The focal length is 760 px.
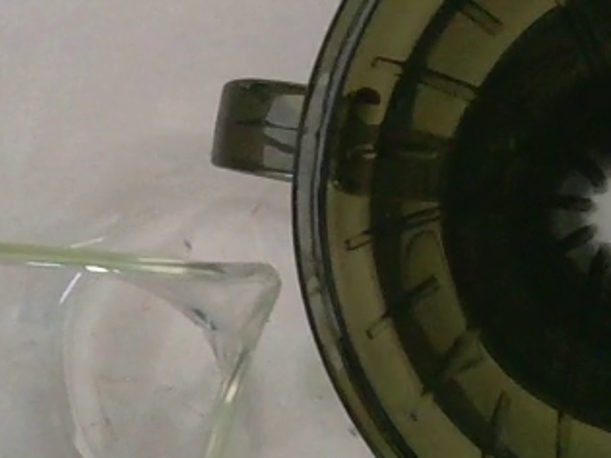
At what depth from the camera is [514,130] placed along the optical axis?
136 mm

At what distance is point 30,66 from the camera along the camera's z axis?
0.20 meters

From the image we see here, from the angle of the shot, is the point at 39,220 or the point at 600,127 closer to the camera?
the point at 600,127

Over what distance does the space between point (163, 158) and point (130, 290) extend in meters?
0.04

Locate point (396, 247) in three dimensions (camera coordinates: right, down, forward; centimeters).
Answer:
(1.3, 0.3, 11.2)

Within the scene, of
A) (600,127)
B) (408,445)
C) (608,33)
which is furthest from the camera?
(600,127)

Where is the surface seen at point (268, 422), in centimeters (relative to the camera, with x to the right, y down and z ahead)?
(-0.9, 4.8, 18.6)

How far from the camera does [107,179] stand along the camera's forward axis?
0.20m

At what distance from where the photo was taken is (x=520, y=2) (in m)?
0.12

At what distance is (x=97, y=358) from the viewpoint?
19.8 cm

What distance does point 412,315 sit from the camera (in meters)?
0.11

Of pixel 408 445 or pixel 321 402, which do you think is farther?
pixel 321 402

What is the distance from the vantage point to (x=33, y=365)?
0.665ft

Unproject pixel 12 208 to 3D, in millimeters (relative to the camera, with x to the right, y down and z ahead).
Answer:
(-80, -6, 205)

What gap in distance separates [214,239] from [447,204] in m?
0.08

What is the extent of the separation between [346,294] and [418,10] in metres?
0.04

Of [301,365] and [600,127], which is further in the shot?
[301,365]

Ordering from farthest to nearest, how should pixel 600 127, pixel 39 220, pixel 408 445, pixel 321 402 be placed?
pixel 39 220 > pixel 321 402 > pixel 600 127 > pixel 408 445

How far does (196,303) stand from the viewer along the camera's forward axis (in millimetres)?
191

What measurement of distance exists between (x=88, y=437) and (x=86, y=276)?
0.04 metres

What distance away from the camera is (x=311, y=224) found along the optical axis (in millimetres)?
98
